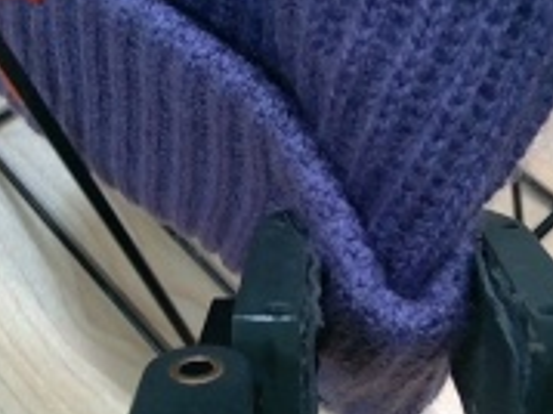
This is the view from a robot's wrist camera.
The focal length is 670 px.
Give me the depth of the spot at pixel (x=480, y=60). 6.4 centimeters.
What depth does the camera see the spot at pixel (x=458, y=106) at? 6.6 centimeters.
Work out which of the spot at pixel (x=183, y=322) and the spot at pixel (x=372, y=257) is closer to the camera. The spot at pixel (x=372, y=257).
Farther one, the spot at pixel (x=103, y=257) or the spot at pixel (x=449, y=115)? The spot at pixel (x=103, y=257).
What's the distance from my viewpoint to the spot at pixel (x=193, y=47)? 10.1 centimeters.
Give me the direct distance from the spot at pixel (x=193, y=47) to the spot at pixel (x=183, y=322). 15.8 centimeters.
